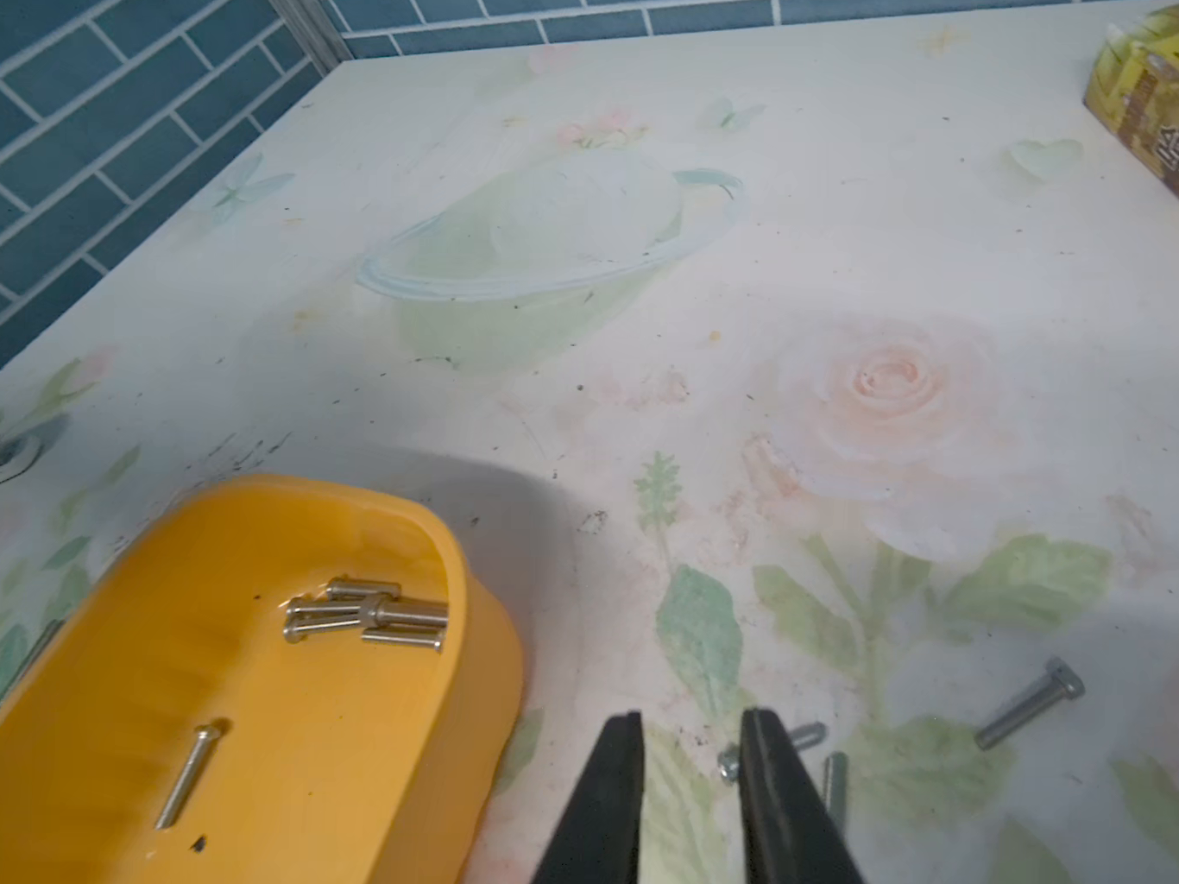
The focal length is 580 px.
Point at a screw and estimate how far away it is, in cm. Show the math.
Location: (1061, 684)
Edges: (1001, 742), (1072, 671)
Size in pixels = sqrt((1072 - 1001)**2 + (742 - 671)**2) = 100 px
Actual size ~ 3.1 cm
Distance from the camera = focal length * actual size / size in pixels = 580 * 3.1 / 100 = 18.0 cm
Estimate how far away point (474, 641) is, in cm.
18.0
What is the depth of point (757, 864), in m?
0.07
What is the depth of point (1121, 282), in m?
0.26
